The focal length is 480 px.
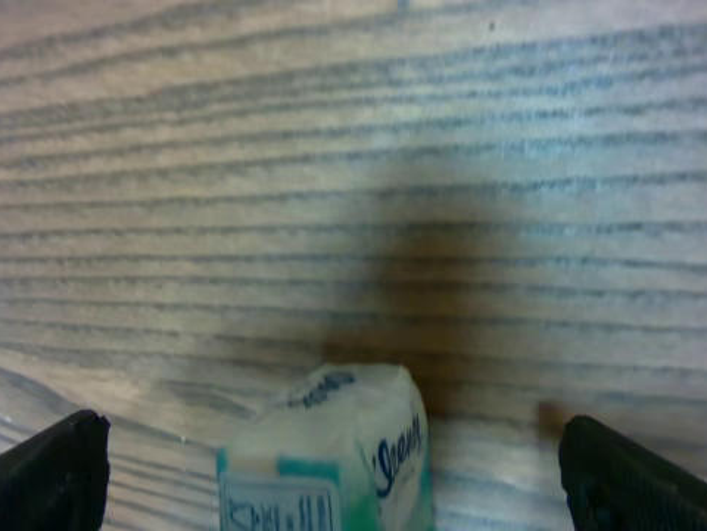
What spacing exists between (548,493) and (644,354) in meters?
0.038

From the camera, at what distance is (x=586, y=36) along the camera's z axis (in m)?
0.104

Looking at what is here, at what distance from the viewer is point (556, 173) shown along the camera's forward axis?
0.107 metres

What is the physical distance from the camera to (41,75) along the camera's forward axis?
13.2cm

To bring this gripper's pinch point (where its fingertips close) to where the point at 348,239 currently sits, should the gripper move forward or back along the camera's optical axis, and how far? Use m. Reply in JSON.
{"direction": "forward", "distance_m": 0.022}

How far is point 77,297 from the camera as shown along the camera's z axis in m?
0.133

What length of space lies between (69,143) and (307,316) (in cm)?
8.3

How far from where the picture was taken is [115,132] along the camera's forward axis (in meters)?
0.128

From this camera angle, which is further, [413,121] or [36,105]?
[36,105]

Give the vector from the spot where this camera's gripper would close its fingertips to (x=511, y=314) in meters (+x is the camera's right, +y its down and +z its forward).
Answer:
(0.038, -0.023, 0.015)

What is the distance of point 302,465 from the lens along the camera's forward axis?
0.246 ft

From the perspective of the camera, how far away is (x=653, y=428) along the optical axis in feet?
0.344

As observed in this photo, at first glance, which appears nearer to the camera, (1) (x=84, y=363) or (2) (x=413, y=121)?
(2) (x=413, y=121)

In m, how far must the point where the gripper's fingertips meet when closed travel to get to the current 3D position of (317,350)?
0.029

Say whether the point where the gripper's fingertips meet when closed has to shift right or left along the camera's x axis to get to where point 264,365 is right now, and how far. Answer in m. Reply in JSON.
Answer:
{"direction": "left", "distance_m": 0.021}

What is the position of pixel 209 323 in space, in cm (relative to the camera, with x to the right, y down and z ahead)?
(-3.8, 1.5, 12.5)

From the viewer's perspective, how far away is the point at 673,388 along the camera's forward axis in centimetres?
10.4

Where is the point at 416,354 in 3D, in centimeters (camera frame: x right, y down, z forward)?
(1.5, 2.1, 11.5)

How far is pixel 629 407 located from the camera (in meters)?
0.106

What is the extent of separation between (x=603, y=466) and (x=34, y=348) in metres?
0.146

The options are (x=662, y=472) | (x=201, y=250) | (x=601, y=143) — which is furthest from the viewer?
(x=201, y=250)

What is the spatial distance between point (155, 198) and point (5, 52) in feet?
0.213

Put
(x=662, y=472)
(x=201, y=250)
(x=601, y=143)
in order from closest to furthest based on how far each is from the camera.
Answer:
(x=662, y=472) → (x=601, y=143) → (x=201, y=250)

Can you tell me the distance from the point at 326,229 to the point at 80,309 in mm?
75

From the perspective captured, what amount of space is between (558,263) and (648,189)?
0.079 ft

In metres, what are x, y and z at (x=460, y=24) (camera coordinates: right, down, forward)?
(0.024, -0.055, 0.109)
